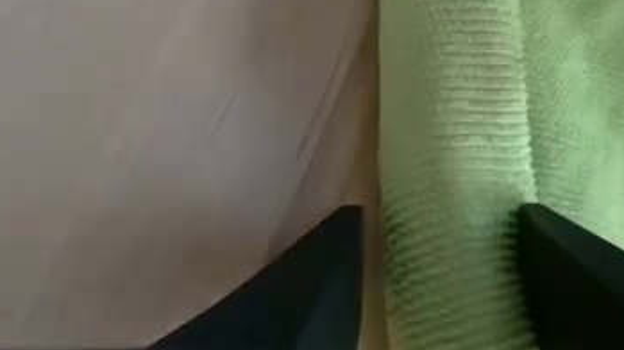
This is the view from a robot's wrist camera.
Prompt: Depth reading at point 396,270 (m)?
Response: 0.108

Prompt: I'd like the distance from the camera to point 276,316. I need it in m.
Response: 0.067

Prompt: Which of these is closer to the viewer: point 201,125 or point 610,138?
Response: point 201,125

Prompt: what depth is point 558,36 at
I need it in m.
Response: 0.135

